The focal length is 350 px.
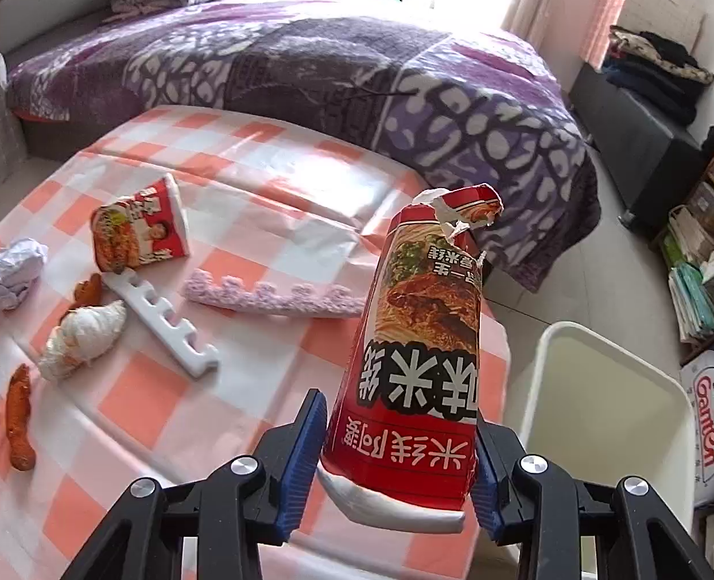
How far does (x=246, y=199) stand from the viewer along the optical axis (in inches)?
12.59

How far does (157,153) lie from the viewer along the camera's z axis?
0.36 meters

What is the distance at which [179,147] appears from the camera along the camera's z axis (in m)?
0.38

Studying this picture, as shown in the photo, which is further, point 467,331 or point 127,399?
point 127,399

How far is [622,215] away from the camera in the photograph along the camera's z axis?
0.95 m

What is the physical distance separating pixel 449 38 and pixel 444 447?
88.8cm

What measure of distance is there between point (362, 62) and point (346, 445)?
493mm

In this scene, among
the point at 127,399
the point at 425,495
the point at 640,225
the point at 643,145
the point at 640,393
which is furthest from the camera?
the point at 640,225

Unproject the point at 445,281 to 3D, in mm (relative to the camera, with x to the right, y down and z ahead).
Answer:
(24, -2, 92)

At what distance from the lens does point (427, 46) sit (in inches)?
21.54

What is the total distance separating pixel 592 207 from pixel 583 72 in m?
1.92

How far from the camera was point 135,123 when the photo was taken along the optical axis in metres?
0.43

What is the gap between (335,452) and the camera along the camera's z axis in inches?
3.47

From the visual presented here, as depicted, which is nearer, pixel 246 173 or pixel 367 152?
pixel 246 173

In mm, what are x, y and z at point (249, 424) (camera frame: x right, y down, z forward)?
(-69, 83, 205)

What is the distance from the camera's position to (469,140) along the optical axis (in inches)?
16.12

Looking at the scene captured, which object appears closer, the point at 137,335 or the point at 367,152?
the point at 137,335

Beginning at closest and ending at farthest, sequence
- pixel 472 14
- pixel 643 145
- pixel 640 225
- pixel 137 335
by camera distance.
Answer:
pixel 137 335
pixel 643 145
pixel 640 225
pixel 472 14

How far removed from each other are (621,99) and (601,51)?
0.53 metres

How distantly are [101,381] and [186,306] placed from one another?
90 millimetres

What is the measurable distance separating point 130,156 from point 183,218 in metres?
0.21

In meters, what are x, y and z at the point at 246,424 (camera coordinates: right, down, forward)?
(-0.071, 0.083, 0.204)

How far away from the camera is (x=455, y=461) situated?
7.4 centimetres
